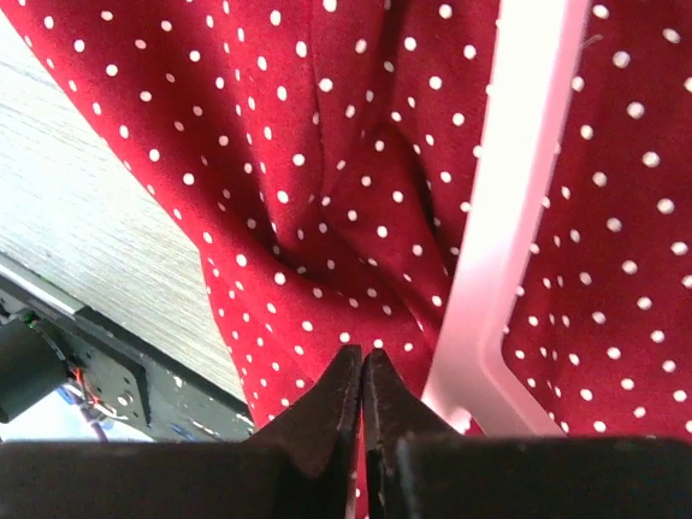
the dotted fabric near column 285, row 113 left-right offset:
Left: 0.020 m
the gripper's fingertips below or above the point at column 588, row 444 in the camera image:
Above
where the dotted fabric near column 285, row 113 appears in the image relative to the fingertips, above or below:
Above
